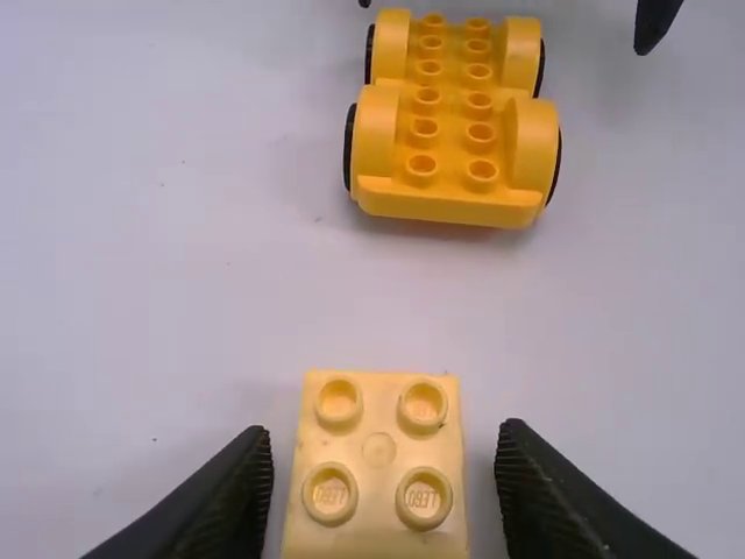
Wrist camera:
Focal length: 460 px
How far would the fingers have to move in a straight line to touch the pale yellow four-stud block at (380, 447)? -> Roughly 1.3 cm.
